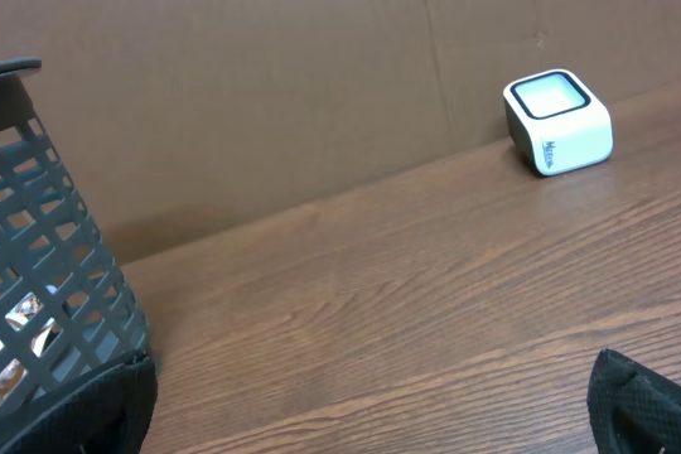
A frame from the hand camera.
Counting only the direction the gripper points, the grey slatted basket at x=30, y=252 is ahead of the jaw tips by 16.8 centimeters.
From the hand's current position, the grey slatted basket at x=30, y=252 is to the left.
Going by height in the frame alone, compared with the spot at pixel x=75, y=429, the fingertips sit higher.
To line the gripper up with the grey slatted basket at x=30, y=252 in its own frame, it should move 22.6 centimeters left and 6.4 centimeters down.
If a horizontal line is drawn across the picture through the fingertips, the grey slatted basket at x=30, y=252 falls above it.
